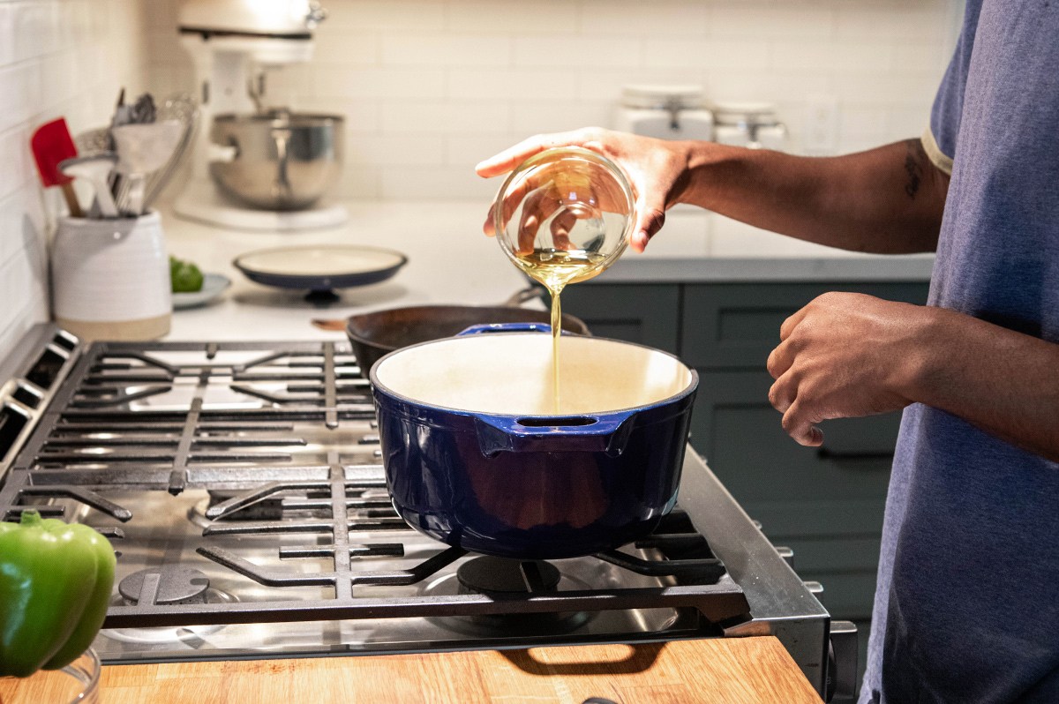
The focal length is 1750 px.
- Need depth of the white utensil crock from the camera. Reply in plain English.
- About 2.07 m.
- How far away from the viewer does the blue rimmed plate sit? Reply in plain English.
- Close to 2.38 m.
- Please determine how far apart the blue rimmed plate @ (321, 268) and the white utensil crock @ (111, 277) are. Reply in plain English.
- Close to 0.38 m.
